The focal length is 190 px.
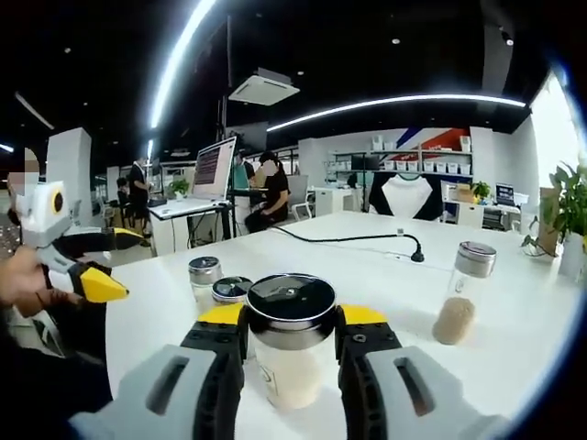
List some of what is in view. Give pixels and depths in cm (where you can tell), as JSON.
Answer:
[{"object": "tall jar", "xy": [463, 293]}, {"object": "black cable", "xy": [418, 257]}, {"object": "white table", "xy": [385, 284], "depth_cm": 31.4}, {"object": "seasoning bottle", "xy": [292, 348], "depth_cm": 8.4}]

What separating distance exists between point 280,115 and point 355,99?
1.961 metres

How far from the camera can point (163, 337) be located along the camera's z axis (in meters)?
0.178

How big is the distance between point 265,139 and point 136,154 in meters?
4.992

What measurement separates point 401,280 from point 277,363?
32.0cm

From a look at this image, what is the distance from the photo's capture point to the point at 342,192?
11.780ft

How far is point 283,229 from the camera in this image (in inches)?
29.41

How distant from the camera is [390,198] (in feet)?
3.428

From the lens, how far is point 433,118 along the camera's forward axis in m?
3.420

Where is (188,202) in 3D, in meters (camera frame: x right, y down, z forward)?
(-0.429, -0.072, 0.727)

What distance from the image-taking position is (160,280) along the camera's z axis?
0.330 metres

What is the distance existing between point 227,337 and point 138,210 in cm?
387.8

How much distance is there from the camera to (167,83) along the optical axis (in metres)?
2.108

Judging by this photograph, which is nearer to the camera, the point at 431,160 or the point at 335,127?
the point at 431,160

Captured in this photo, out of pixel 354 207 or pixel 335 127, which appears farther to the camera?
pixel 335 127

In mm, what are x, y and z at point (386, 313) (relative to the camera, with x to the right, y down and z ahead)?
(141, 139, 236)

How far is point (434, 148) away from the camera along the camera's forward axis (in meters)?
3.536

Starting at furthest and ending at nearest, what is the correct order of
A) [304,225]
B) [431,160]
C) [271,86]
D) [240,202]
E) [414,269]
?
1. [431,160]
2. [271,86]
3. [240,202]
4. [304,225]
5. [414,269]
